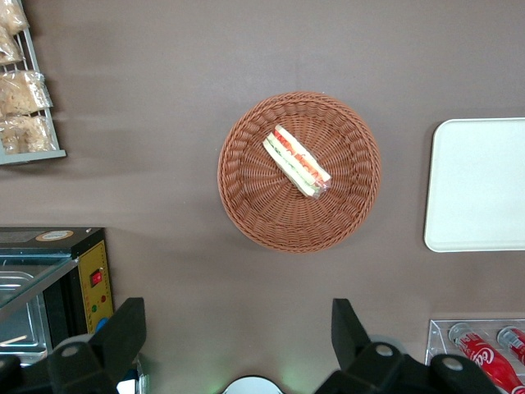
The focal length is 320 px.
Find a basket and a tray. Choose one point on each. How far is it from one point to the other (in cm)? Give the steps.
Basket: pixel (245, 205), depth ≈ 62.1 cm
Tray: pixel (479, 185), depth ≈ 62.8 cm
Gap in the image plane ≈ 46.6 cm
Depth gap = 62.8 - 62.1 = 0.7 cm
Distance = √(gap in the image plane² + depth gap²) = √(46.6² + 0.7²) = 46.6 cm
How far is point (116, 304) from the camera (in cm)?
69.7
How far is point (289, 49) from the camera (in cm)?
57.7
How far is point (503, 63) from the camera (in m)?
0.579
